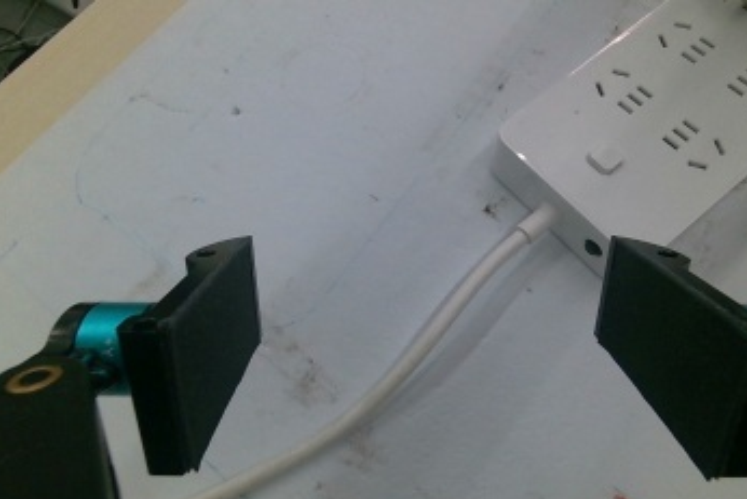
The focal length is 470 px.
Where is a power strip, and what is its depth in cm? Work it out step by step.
Location: (635, 143)
Edges: (623, 35), (744, 175)
Size in pixels = sqrt((744 - 623)^2 + (175 - 35)^2) = 185 px
Physical size ≈ 8.6 cm
Depth = focal length * physical size / size in pixels = 470 * 8.6 / 185 = 21.8 cm
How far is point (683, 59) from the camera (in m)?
0.216
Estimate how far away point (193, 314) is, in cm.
7.9
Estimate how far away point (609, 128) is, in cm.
20.7
